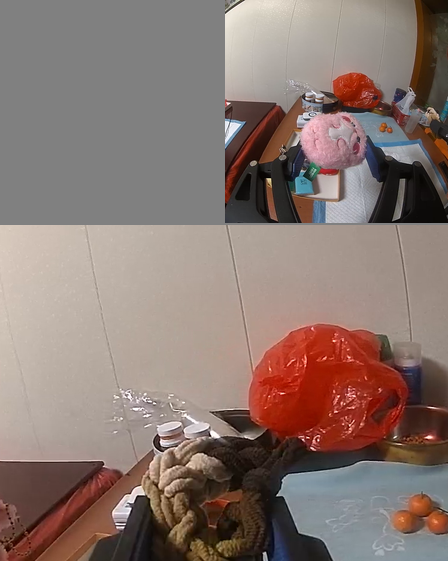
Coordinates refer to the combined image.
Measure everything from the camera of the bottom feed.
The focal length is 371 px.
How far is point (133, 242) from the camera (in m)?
0.884
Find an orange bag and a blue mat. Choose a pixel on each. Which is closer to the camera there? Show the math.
Orange bag: pixel (326, 389), depth ≈ 63.1 cm
Blue mat: pixel (333, 503), depth ≈ 56.8 cm
Depths: 56.8 < 63.1
Closer to the camera: blue mat
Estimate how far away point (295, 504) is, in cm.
59.1
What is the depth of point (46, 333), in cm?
106.7
